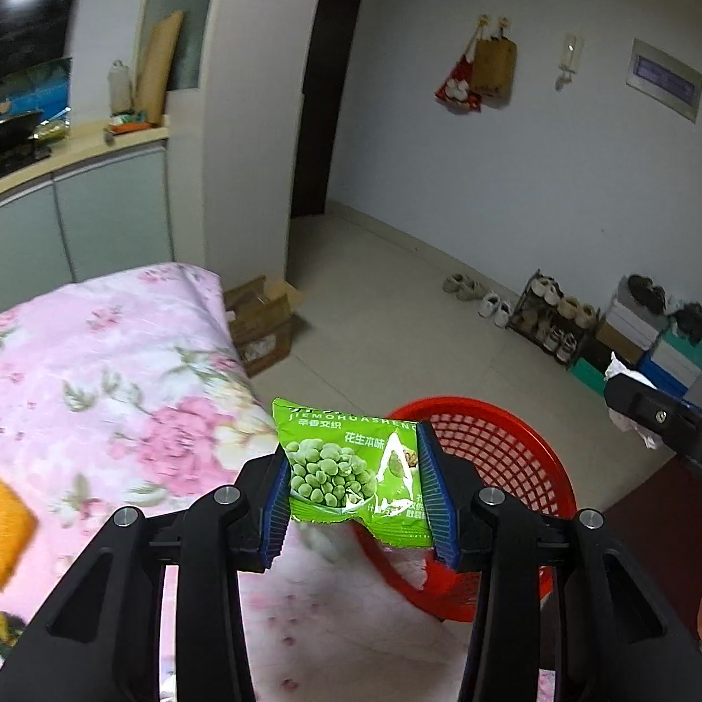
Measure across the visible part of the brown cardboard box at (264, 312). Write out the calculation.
Physical size ≈ 29.4 cm
Endpoints: (251, 281), (284, 356)
Apparent size = √((284 − 251)² + (356 − 281)²) = 82 px
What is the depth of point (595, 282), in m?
1.420
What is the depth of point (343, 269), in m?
1.792
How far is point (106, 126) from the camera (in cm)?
90.0
